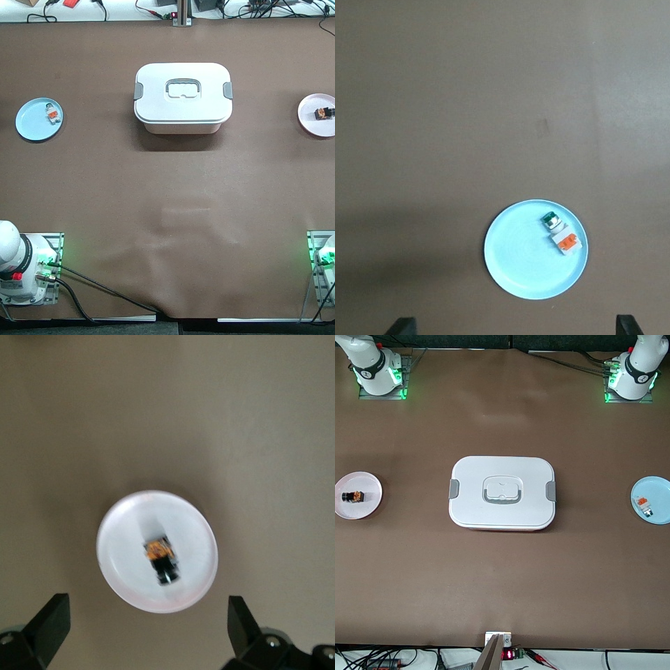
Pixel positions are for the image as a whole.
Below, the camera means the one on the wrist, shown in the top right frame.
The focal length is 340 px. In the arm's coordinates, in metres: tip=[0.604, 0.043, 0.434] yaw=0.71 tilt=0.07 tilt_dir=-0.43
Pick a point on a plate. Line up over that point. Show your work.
Plate: at (519, 253)
Going straight down, the gripper lands at: (527, 193)
Error right in the image ≈ -0.017 m
Error up in the image ≈ -0.108 m
Image right, in the arm's axes = (cos(yaw), sin(yaw)) = (cos(0.71), sin(0.71)) = (0.758, 0.652)
Image up, in the arm's axes = (-sin(yaw), cos(yaw)) = (-0.652, 0.758)
Move = error right × image right + error up × image up = -0.017 × (0.758, 0.652) + (-0.108) × (-0.652, 0.758) = (0.058, -0.093) m
New position = tip + move = (0.604, 0.043) + (0.058, -0.093) = (0.662, -0.050) m
Distance to move = √(0.058² + (-0.093)²) = 0.110 m
Lined up already (within 0.02 m)? 0.110 ≥ 0.02, so no
